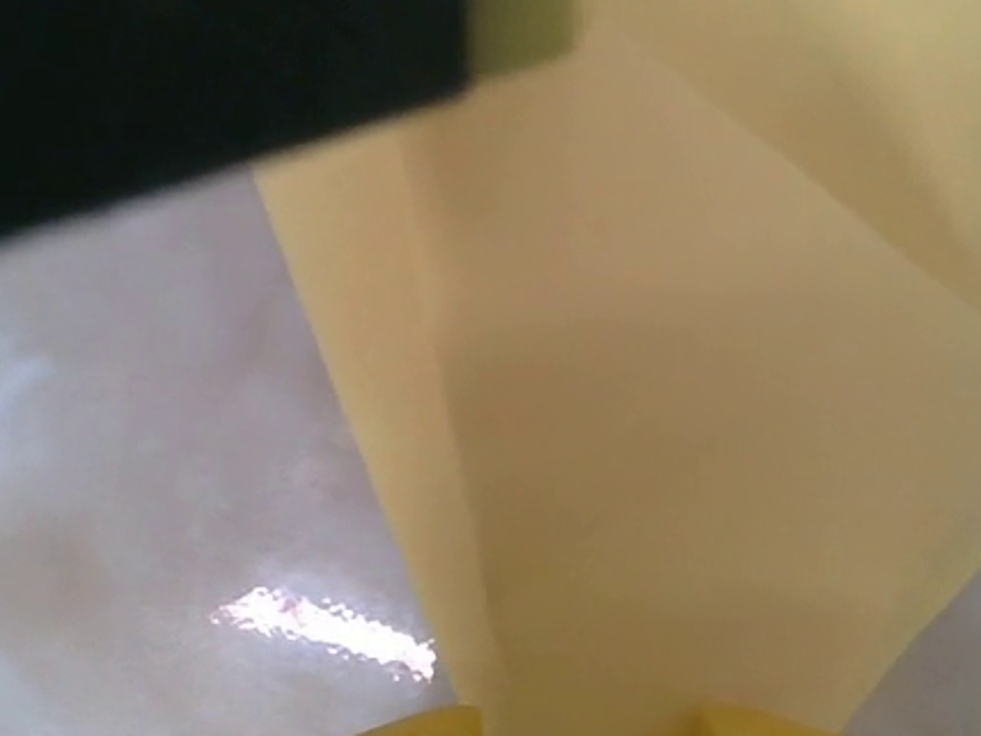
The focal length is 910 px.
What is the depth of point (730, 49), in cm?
9.2
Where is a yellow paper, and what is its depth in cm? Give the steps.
Location: (695, 450)
Edges: (277, 232), (860, 695)
Size in the image = √((860 − 277)² + (695 − 232)²) = 744 px
Physical size ≈ 8.2 cm
Depth = focal length × physical size / size in the image = 910 × 8.2 / 744 = 10.0 cm
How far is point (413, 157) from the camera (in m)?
0.10
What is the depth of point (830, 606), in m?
0.10
